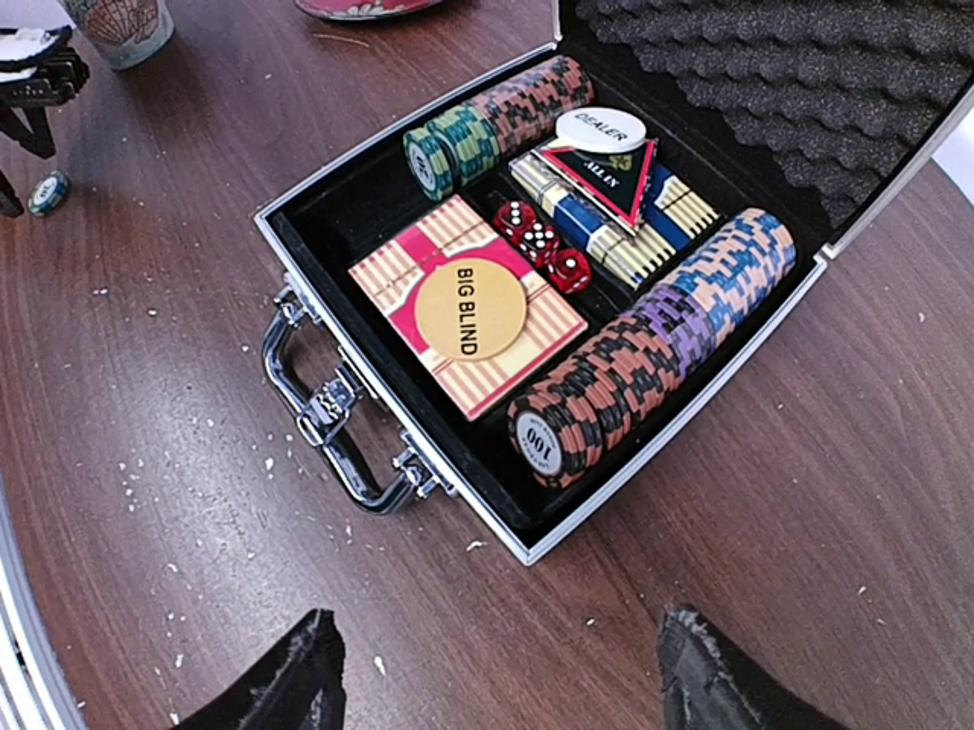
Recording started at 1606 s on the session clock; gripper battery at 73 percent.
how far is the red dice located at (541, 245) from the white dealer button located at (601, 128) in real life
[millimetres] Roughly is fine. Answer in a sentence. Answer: That's roughly 73 mm.
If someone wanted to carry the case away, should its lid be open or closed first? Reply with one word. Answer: Closed
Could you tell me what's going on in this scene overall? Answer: An open metal-edged case holding a poker set sits on a dark brown wooden table. Inside are rows of patterned chips, red dice, card packs and a few marker buttons. Dark gripper fingers show at the bottom edge, and a loose chip lies on the table at the left.
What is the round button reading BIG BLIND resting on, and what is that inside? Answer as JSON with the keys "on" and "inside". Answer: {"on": "red and cream striped pack", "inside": "open case"}
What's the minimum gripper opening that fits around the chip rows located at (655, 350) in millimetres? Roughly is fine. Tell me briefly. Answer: Approximately 37 mm.
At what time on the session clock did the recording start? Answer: At 1606 s
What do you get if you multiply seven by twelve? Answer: Seven multiplied by twelve is eighty-four.
